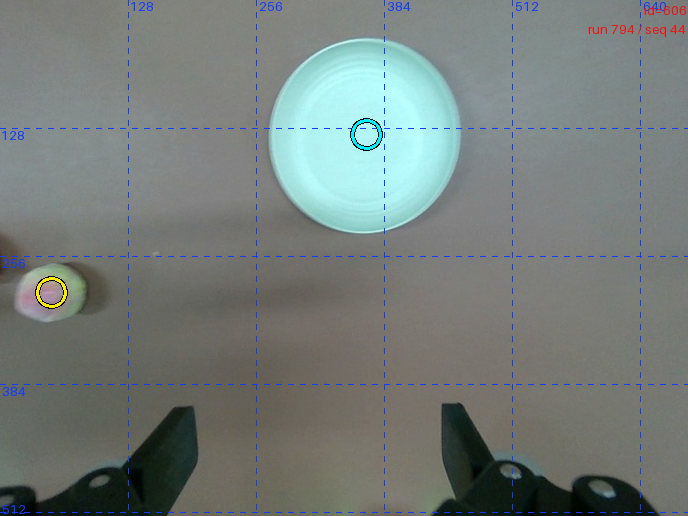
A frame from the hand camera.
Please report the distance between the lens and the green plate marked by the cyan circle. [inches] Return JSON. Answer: {"value_in": 20.0}
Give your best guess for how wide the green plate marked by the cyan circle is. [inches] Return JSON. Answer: {"value_in": 8.9}
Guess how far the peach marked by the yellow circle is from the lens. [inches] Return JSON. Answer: {"value_in": 21.1}
